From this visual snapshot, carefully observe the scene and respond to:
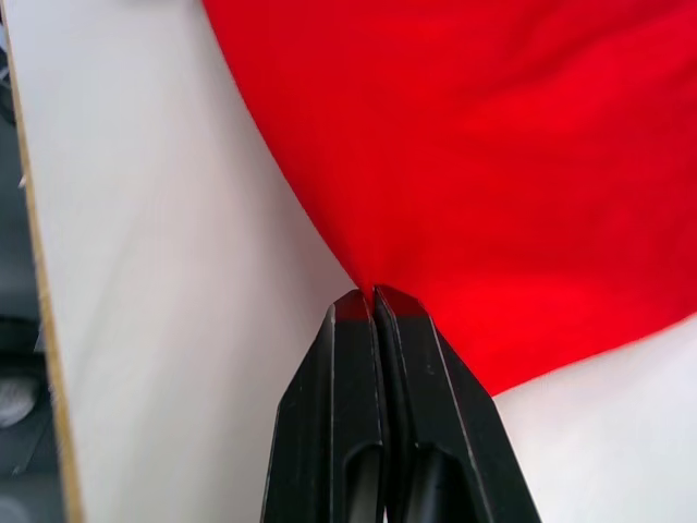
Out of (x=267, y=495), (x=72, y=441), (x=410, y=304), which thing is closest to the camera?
(x=267, y=495)

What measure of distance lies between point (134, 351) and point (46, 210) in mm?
89

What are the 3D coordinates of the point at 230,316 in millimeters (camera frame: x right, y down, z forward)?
(-48, 24, 173)

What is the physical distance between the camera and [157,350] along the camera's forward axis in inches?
6.56

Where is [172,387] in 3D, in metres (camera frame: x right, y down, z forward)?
(-0.067, 0.049, 0.160)

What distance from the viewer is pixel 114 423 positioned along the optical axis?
153mm

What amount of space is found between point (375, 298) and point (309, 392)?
0.096ft

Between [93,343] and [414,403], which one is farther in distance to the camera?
[93,343]

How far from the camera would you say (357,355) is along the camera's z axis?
6.7 cm

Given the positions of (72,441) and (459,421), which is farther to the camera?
(72,441)

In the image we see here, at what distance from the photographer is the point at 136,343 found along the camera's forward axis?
0.167 m

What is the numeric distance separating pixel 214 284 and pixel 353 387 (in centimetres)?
13.1

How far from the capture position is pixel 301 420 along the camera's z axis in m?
0.059

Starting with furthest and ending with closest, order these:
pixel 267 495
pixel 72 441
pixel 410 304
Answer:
1. pixel 72 441
2. pixel 410 304
3. pixel 267 495

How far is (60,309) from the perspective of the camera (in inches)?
6.84

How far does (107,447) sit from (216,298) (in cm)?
6.5

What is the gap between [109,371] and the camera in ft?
0.531

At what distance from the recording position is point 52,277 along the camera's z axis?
18.1 cm

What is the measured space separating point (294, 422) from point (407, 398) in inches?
0.64

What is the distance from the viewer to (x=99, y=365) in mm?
163

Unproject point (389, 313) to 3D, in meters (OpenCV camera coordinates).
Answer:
(0.007, 0.010, 0.075)
